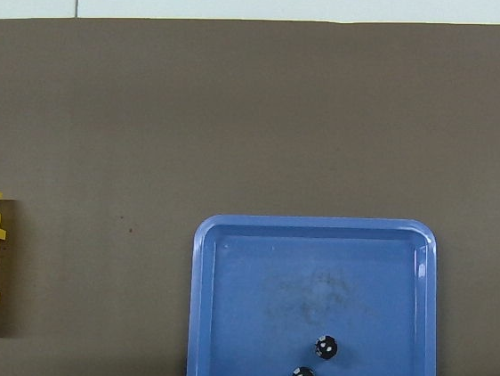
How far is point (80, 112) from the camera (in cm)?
88.2
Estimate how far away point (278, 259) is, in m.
0.858
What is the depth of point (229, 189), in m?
0.878
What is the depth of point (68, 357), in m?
0.841
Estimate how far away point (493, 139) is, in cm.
88.3
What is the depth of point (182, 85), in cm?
89.0
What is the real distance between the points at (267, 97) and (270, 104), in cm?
1.1
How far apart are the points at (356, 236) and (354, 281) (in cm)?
6.2
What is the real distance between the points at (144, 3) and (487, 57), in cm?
51.4
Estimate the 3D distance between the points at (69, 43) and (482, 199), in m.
0.641
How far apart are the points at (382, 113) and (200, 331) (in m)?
0.404
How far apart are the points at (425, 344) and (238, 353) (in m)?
0.257
